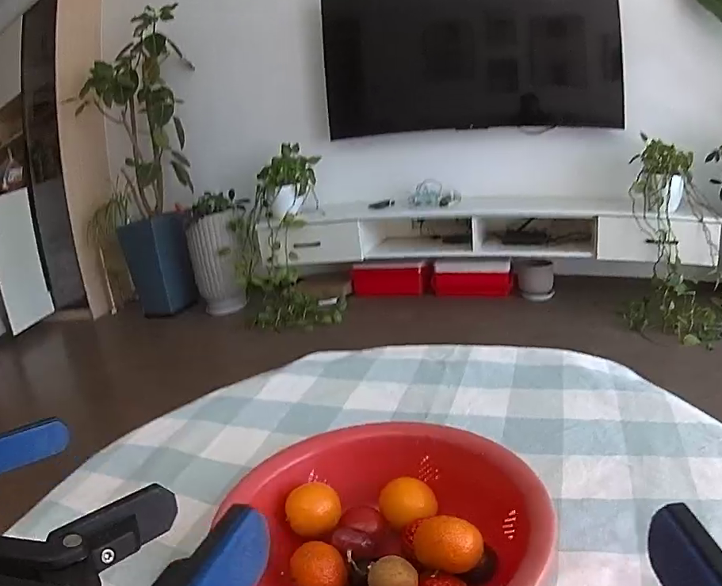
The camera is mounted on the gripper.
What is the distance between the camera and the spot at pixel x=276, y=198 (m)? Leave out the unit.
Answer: 2.229
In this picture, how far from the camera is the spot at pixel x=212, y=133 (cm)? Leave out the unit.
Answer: 250.1
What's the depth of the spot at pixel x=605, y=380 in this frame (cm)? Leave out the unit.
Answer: 44.6
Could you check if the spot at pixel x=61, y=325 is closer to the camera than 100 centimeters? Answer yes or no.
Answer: No.
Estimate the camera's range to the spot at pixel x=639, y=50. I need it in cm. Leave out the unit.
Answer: 169.0
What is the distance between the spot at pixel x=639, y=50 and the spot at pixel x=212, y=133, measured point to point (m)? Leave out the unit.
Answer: 2.137
